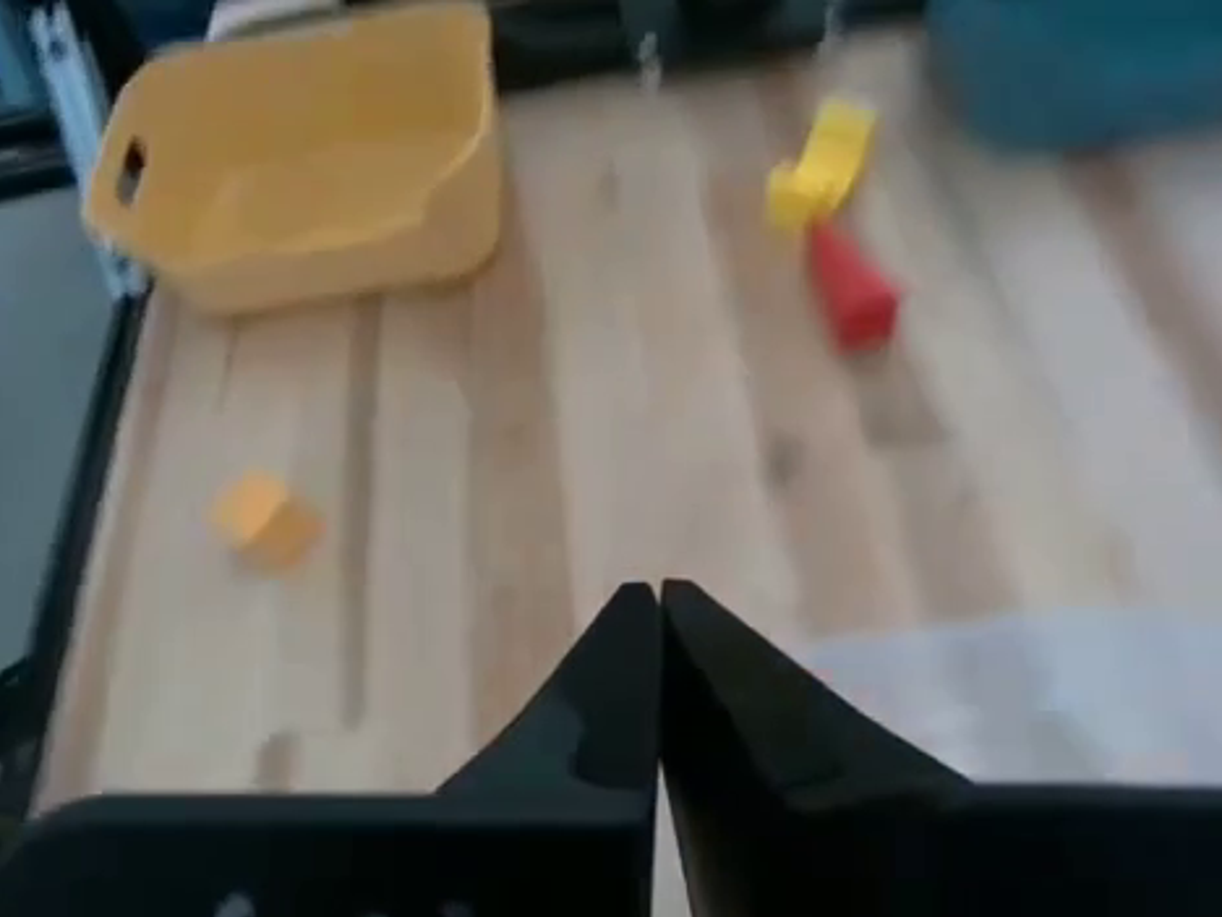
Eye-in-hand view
If the camera pans left, will the blue tray at (1069, 74) drift toward the middle of the frame?
no
In a left-right mirrored copy of this photo, which side shows the blue tray at (1069, 74), right or left?
left
